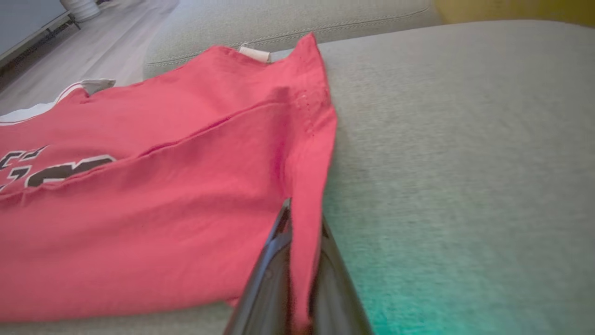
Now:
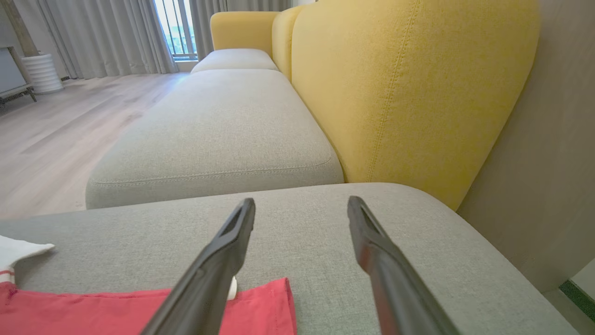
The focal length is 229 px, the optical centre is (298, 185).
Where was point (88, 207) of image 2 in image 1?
hidden
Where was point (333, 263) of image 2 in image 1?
[494, 86]
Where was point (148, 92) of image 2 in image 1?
[181, 0]
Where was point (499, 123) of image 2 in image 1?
out of view
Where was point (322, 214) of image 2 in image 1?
[452, 42]
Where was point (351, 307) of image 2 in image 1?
[544, 132]
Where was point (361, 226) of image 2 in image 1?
on the gripper
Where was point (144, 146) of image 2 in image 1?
[192, 17]
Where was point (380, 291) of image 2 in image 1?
on the gripper
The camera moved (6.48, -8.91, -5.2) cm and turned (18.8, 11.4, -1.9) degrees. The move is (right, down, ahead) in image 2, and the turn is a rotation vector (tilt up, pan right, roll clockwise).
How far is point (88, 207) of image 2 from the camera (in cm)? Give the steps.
Same point in image 1: hidden, so can't triangulate
Estimated depth: about 44.8 cm
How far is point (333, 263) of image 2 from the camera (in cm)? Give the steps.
Same point in image 1: (494, 86)
Lens distortion: too large to triangulate
Estimated depth: about 24.1 cm
